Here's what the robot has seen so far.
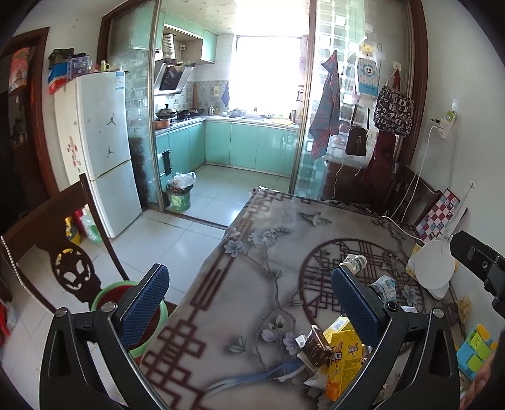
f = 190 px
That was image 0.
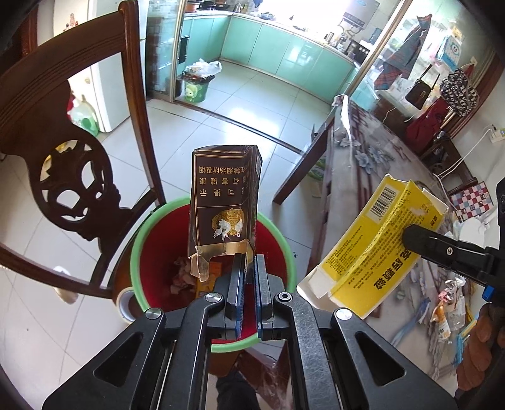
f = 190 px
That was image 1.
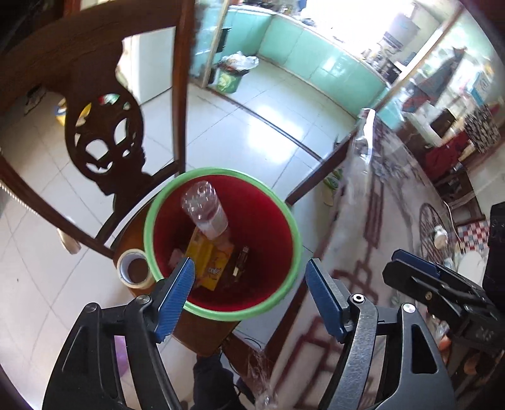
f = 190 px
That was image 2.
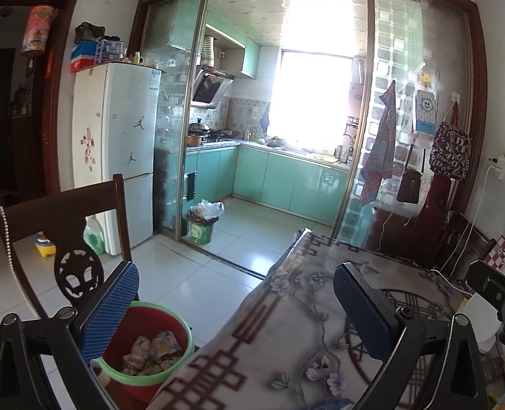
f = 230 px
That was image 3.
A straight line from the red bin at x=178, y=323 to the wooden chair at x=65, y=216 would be 0.42 m long.
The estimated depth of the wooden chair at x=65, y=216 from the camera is 0.47 m.
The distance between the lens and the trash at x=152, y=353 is 0.51 m.
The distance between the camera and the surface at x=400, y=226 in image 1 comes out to 0.11 m.
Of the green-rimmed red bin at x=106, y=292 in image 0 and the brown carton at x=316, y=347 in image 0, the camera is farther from the green-rimmed red bin.
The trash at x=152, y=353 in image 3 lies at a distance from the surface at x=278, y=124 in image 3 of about 3.32 m.
